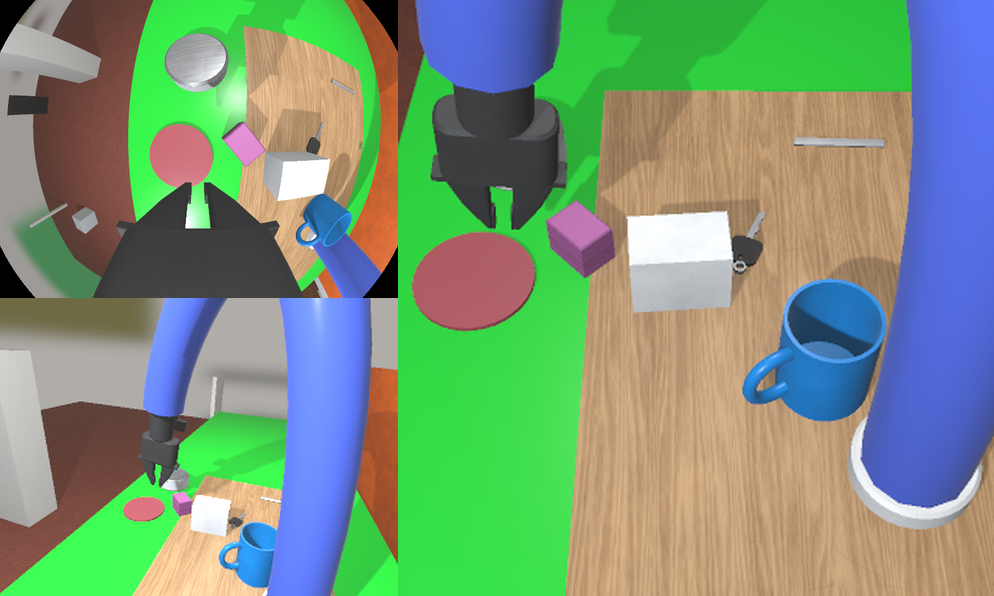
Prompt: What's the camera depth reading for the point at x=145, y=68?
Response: 18.9 cm.

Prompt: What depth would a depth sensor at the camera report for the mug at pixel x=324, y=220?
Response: 13.3 cm.

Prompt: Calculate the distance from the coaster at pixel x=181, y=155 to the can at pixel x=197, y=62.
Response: 13.0 cm.

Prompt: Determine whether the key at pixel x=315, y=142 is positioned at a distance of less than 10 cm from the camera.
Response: Nope.

